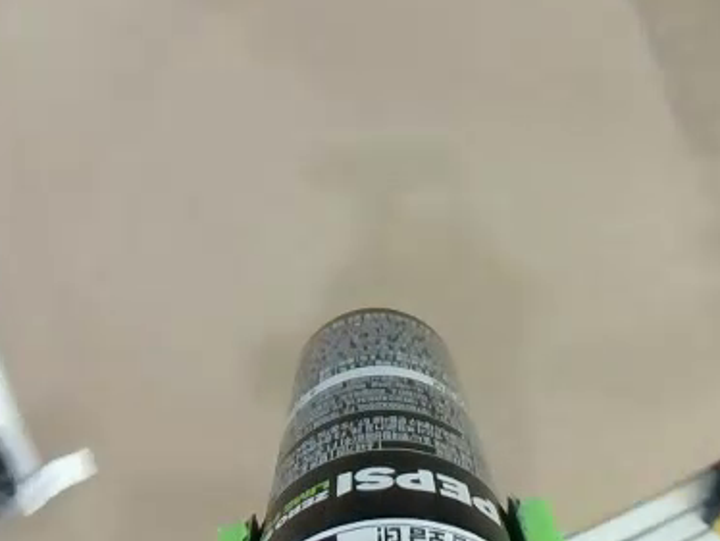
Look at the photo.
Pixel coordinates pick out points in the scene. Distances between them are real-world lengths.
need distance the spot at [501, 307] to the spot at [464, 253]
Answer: I get 3.9 centimetres.
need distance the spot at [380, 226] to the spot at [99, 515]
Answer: I get 25.2 centimetres.
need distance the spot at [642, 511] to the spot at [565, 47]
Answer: I get 40.3 centimetres.
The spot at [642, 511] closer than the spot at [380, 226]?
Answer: No
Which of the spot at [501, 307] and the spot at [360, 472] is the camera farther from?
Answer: The farther one is the spot at [501, 307].
